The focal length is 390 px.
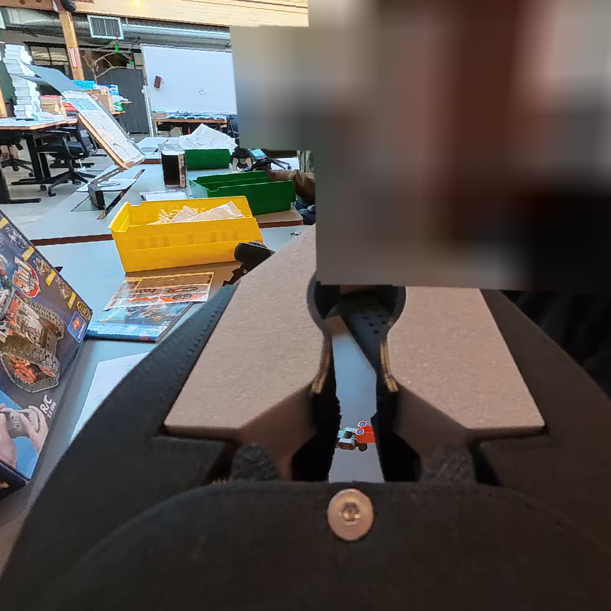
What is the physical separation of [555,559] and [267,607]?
0.03 meters

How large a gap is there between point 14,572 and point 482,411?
2.67 inches

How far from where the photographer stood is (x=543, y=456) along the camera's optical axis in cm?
6.0

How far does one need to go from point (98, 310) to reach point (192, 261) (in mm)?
213

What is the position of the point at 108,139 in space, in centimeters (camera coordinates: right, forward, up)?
(-72.6, 150.2, 64.8)

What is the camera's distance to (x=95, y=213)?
4.277 feet

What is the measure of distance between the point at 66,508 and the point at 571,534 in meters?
0.07

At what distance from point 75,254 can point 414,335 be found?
3.444 ft

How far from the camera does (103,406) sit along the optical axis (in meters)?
0.08

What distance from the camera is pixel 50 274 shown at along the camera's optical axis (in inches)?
24.04

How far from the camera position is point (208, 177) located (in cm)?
131.9

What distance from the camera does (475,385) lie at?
0.07 metres

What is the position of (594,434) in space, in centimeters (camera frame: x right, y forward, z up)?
(4.7, 6.0, -2.0)

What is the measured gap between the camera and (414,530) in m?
0.05

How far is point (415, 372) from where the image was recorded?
7.4cm

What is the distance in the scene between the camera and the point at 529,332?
77 millimetres

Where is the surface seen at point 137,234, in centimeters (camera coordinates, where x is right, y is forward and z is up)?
(-32.7, 82.2, 15.6)
